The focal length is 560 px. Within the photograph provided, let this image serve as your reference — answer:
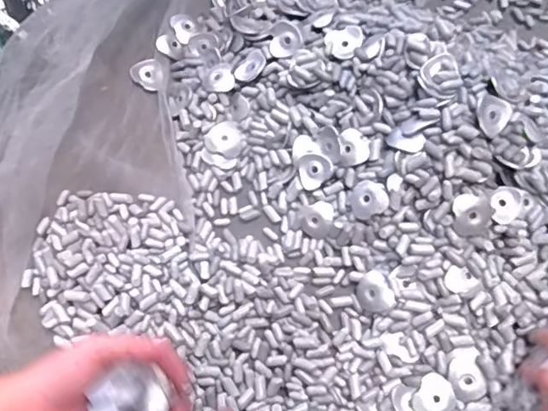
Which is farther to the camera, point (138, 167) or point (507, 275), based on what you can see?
point (138, 167)

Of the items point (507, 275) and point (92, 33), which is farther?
point (92, 33)

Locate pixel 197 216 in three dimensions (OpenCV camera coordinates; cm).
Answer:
(-7.6, 1.0, 54.8)

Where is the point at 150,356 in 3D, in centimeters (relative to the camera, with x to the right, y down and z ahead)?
(-8.6, 10.5, 38.7)

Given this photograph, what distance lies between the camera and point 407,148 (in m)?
0.50

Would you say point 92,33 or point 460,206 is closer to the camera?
point 460,206

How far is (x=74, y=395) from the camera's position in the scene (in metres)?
0.37

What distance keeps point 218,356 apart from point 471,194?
26.3 centimetres

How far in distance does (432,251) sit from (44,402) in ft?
1.09

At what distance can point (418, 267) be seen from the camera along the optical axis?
50.0 cm

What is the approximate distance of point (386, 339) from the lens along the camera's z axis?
497mm

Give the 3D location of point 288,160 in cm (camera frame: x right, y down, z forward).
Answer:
(1.4, -4.5, 55.8)

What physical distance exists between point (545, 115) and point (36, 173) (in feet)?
1.59

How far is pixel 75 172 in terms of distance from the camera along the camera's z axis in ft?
1.79

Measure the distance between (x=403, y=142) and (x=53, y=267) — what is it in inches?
13.41

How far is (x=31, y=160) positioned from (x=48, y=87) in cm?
7.5

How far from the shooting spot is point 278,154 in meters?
0.56

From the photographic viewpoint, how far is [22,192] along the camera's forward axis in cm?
52.2

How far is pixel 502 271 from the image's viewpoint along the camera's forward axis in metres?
0.50

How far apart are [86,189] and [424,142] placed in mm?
328

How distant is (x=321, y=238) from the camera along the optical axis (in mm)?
539
